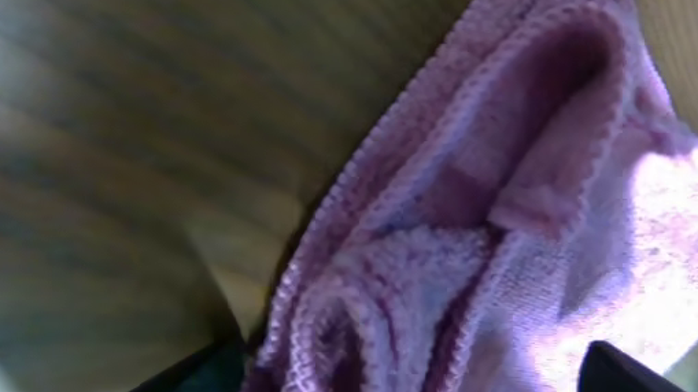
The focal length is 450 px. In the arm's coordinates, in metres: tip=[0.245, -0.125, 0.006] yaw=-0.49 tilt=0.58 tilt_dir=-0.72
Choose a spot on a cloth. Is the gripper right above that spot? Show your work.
Cloth: pixel (514, 244)
Where the gripper would land: (402, 363)
Error right in the image ≈ 0.021 m
Error up in the image ≈ 0.029 m
Image right, in the arm's axes = (cos(yaw), sin(yaw)) = (cos(-0.49), sin(-0.49)) = (0.882, -0.471)
Image up, in the arm's axes = (-sin(yaw), cos(yaw)) = (0.471, 0.882)
Move = error right × image right + error up × image up = 0.021 × (0.882, -0.471) + 0.029 × (0.471, 0.882) = (0.032, 0.016) m
Goal = tip + move = (0.245, -0.125) + (0.032, 0.016) = (0.277, -0.109) m
Distance to move = √(0.032² + 0.016²) = 0.036 m
Lined up (within 0.02 m)? 0.036 ≥ 0.02, so no
